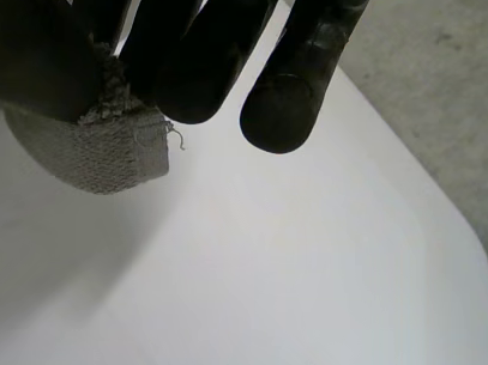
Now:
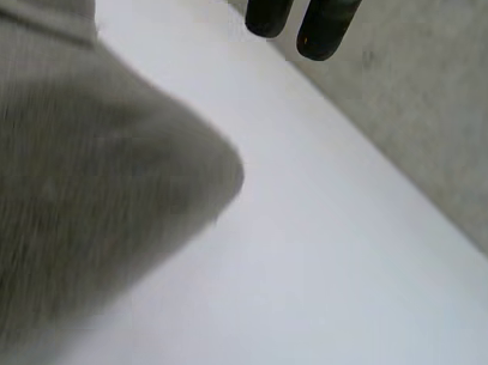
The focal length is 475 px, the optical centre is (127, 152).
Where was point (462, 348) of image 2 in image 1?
[351, 203]
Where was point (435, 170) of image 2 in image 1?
[364, 53]
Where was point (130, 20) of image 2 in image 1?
out of view
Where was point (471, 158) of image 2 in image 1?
[400, 40]
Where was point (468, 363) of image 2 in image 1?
[353, 215]
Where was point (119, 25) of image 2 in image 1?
out of view
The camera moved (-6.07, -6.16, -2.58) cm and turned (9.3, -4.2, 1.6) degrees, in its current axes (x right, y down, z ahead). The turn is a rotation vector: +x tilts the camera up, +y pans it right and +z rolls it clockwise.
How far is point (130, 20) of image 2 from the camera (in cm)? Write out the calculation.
In image 1: out of view, so can't triangulate
Depth by eye ~ 49.7 cm
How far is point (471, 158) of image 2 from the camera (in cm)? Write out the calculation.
In image 1: (400, 40)
Lens distortion: too large to triangulate
Depth by eye ~ 58.3 cm
